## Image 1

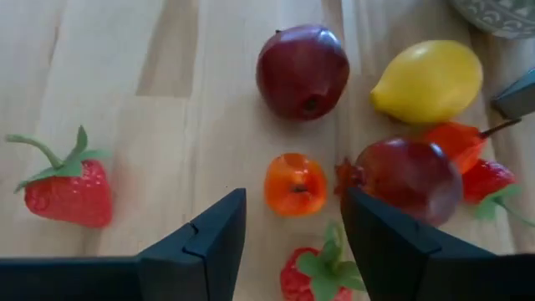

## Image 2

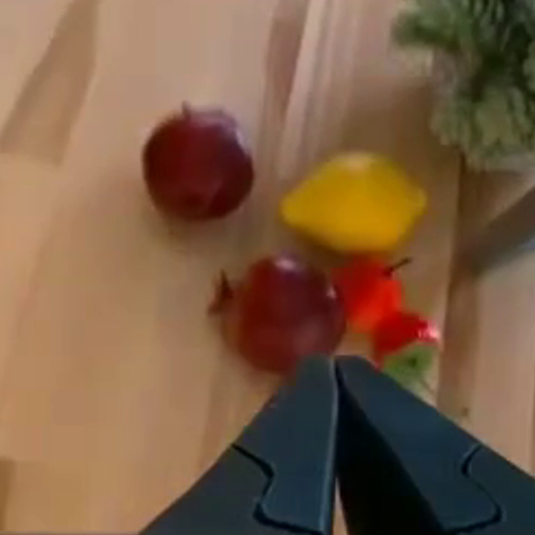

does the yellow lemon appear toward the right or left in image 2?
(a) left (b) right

b

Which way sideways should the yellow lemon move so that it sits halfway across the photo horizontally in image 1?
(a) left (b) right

a

